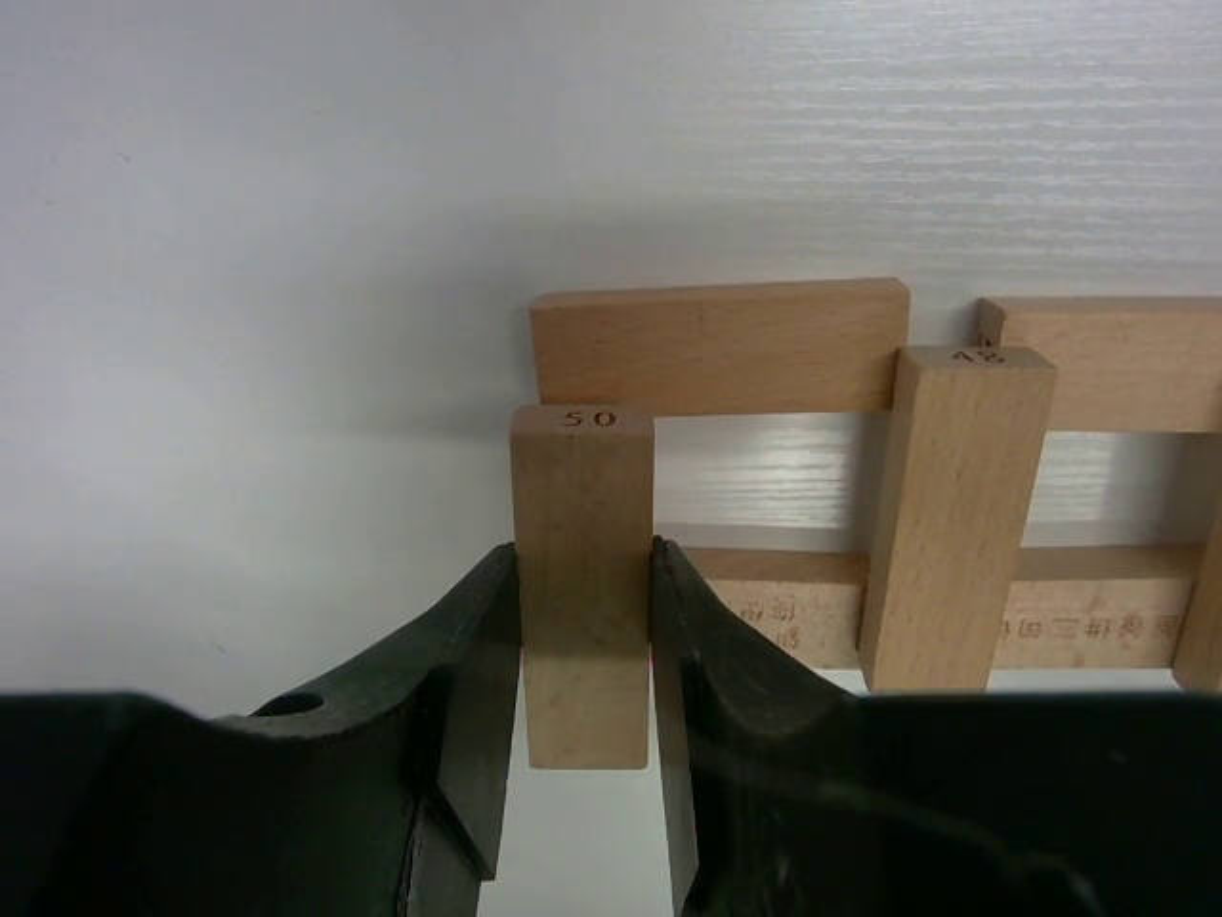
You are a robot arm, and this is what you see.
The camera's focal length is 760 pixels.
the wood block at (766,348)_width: 1 inch.
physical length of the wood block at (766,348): 3 inches.
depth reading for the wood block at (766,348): 6 inches.
